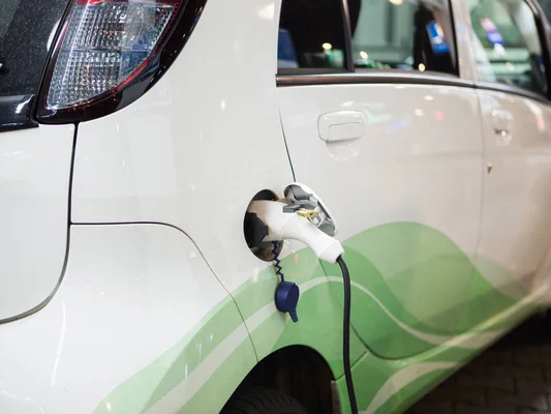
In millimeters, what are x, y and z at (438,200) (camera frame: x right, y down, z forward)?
(470, -19, 2042)

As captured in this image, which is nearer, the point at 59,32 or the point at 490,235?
the point at 59,32

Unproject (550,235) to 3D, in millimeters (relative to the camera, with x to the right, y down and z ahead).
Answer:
(1123, 116, 2891)

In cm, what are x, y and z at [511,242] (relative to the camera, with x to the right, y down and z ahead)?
(85, 13, 256)

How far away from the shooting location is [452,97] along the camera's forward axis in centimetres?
214

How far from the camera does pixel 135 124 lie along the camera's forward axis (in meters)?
1.19

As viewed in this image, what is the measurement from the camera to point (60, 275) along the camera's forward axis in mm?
1169

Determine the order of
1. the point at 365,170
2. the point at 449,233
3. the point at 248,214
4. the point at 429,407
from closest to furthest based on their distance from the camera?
the point at 248,214
the point at 365,170
the point at 449,233
the point at 429,407

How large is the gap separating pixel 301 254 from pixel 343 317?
202 mm

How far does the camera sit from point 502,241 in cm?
249

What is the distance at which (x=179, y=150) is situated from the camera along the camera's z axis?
1231 millimetres

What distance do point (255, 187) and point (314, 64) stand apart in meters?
0.53

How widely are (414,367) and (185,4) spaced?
1284 millimetres

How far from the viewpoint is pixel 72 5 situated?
1222mm

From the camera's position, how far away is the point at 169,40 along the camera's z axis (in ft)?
4.03

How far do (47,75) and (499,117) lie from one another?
1676 mm

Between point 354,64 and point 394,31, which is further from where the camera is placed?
point 394,31

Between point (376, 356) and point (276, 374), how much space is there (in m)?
0.35

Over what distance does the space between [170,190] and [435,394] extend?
1.94 metres

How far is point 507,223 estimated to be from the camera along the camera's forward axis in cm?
249

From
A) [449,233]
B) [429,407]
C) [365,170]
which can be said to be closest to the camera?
[365,170]

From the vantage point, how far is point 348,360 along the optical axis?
159cm

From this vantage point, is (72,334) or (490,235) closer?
(72,334)
